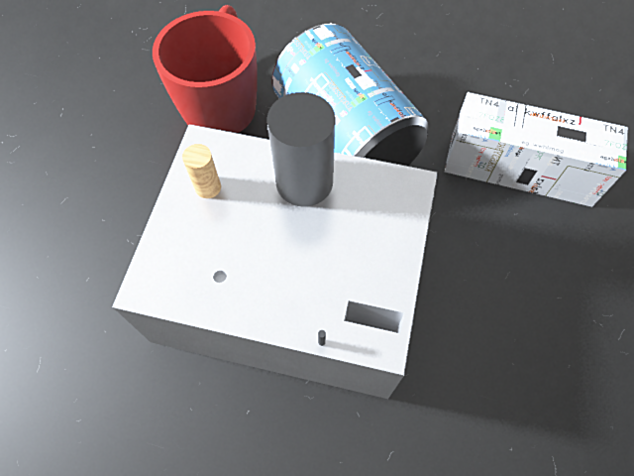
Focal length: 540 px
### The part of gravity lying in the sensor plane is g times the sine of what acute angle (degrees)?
~26 degrees.

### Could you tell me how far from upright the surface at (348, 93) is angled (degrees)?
~74 degrees.

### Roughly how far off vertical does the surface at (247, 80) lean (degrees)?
~3 degrees.

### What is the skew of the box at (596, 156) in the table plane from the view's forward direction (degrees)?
~73 degrees.

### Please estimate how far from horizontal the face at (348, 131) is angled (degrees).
~41 degrees.

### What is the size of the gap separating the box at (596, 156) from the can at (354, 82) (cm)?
~2.1 cm.

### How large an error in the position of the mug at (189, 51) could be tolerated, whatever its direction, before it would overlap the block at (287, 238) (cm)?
~3.7 cm.

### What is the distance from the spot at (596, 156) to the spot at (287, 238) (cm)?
~22.3 cm.

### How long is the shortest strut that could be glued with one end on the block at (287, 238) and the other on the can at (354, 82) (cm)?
~0.5 cm.

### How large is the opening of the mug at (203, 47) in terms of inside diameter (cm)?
~6.6 cm.

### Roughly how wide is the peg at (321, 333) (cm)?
~0.4 cm.

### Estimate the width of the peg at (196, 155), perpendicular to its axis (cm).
~1.7 cm.

